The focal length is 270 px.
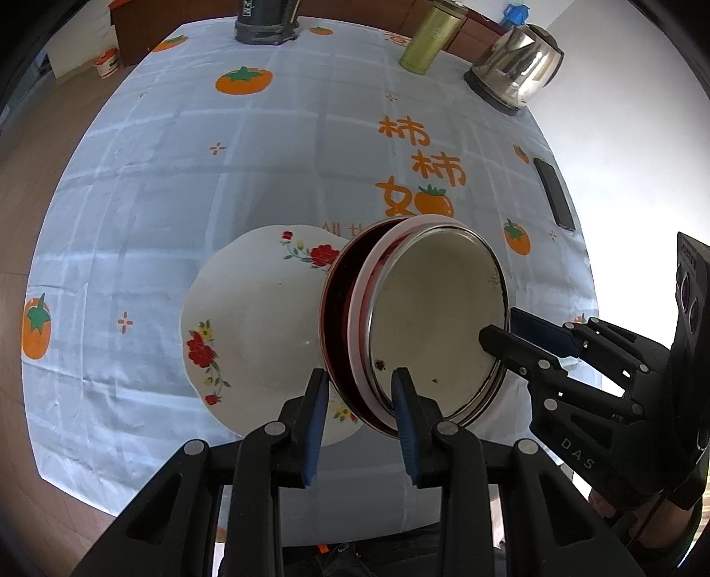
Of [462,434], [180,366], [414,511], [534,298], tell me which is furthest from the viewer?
[534,298]

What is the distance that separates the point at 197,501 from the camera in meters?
0.05

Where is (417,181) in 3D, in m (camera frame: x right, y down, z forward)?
(0.075, -0.157, 0.315)

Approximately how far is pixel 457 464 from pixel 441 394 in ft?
0.32

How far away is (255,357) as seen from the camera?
214mm

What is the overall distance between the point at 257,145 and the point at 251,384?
262mm

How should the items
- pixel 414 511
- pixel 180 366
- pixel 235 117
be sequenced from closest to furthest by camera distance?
1. pixel 180 366
2. pixel 414 511
3. pixel 235 117

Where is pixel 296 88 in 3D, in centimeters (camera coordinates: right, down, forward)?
(-9.0, -31.9, 29.9)

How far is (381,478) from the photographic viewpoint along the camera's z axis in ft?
0.77

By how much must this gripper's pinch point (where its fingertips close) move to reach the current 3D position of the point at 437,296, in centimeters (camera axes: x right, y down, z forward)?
(5.2, -4.1, 4.1)

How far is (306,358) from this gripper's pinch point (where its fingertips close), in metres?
0.11

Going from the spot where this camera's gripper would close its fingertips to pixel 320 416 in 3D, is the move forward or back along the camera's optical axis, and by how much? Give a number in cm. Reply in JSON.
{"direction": "back", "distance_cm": 3.4}

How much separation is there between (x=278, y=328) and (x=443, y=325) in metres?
0.13

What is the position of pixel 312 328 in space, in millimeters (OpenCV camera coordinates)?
(-39, 20, 232)

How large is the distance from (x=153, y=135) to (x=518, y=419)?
617 mm

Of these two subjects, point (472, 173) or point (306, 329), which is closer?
point (306, 329)

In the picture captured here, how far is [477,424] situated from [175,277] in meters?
0.36

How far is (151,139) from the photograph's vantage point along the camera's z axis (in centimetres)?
22.9

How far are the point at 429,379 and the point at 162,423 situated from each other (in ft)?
0.79

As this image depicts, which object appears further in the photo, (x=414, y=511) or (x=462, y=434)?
(x=414, y=511)

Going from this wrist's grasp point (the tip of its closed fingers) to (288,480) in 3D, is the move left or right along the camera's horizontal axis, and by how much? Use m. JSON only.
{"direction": "left", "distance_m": 0.020}

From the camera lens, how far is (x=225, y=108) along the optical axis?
0.26m

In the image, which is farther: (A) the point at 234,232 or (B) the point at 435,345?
(A) the point at 234,232

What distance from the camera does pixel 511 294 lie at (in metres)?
0.32

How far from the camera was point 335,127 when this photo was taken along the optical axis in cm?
29.9

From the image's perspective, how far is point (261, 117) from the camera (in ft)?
0.90

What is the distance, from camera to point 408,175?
312mm
